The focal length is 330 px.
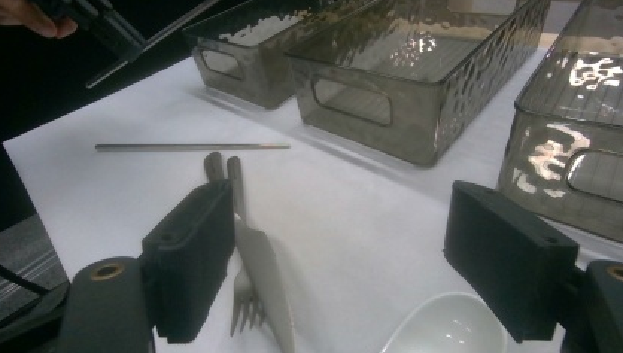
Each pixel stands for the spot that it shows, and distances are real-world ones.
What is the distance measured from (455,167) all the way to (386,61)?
210 millimetres

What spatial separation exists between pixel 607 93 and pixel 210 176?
1.232 ft

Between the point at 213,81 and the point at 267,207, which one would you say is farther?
the point at 213,81

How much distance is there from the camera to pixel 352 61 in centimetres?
37.6

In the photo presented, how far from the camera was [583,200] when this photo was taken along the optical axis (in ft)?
0.607

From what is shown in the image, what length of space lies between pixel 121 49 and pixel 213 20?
0.162 metres

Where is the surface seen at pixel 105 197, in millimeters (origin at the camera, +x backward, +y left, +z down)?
(-312, 200, 20)

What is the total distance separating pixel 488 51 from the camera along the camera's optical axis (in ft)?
0.846

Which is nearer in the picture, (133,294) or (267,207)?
(133,294)

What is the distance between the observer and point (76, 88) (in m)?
0.946

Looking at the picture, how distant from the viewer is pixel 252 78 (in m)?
0.360

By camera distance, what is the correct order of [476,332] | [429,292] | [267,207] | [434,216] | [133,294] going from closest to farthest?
[133,294], [476,332], [429,292], [434,216], [267,207]

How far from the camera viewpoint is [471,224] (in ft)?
0.281

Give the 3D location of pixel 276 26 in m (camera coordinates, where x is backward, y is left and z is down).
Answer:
(-0.520, 0.056, -0.242)

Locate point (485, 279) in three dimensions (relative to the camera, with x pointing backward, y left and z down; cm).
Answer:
(-8.1, -4.4, 2.6)

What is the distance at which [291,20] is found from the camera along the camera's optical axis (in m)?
0.537

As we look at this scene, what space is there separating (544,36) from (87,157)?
569 mm

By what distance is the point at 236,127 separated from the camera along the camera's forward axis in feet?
1.201

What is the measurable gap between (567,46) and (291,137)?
0.898ft

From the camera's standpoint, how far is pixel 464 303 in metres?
0.183

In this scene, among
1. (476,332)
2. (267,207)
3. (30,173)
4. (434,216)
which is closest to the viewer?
(476,332)

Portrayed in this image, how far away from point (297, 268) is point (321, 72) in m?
0.164

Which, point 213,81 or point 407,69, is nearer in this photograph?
point 407,69
